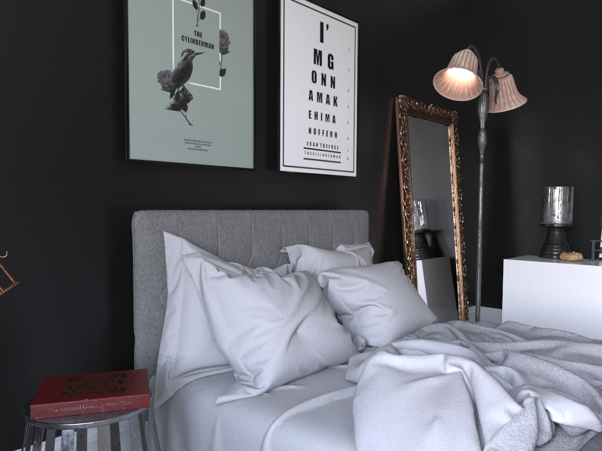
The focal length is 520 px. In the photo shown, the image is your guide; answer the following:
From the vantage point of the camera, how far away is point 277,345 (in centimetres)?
211

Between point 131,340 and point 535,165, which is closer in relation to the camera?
point 131,340

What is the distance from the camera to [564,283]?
162 inches

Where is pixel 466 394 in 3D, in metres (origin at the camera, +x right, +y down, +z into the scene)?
(0.52, 0.50, 1.63)

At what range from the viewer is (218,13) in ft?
8.87

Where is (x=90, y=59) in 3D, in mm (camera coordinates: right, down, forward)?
(-915, -768, 2269)

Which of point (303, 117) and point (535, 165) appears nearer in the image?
point (303, 117)

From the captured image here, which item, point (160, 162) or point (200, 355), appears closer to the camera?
point (200, 355)

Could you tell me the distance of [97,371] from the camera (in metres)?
2.35

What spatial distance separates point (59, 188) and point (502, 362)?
197cm

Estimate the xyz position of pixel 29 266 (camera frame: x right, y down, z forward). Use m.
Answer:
(-1.10, 0.12, 2.12)

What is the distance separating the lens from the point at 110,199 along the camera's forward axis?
7.75 feet

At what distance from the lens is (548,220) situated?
451cm

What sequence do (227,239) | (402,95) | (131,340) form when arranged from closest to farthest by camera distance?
(131,340), (227,239), (402,95)

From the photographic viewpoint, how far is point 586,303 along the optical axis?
4.01 m

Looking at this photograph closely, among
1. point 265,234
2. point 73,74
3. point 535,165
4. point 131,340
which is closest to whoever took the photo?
point 73,74

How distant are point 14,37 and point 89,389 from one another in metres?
1.39

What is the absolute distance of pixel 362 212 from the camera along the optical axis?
140 inches

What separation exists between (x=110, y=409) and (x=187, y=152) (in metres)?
1.36

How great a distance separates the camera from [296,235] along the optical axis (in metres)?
3.03

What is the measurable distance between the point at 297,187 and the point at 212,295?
1231 mm

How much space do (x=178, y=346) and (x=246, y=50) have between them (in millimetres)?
1631

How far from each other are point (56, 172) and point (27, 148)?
14 centimetres
